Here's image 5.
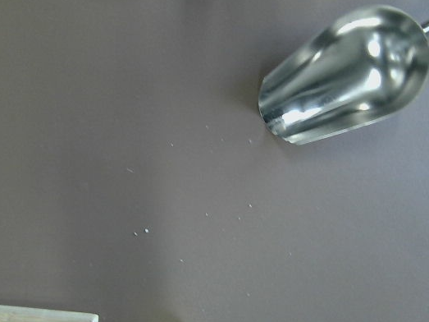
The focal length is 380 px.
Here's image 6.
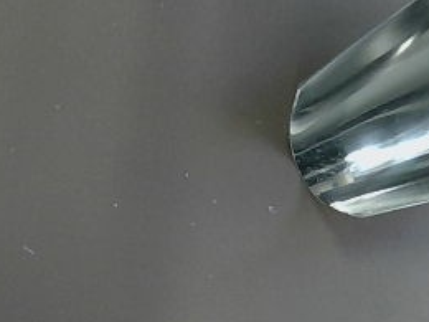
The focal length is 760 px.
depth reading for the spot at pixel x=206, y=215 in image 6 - 37.4 cm.
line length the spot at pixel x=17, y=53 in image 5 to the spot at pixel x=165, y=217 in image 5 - 21.0 cm.
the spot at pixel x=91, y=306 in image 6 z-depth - 36.8 cm.
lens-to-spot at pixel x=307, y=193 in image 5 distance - 37.2 cm.
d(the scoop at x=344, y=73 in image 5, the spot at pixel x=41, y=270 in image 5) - 33.7 cm.
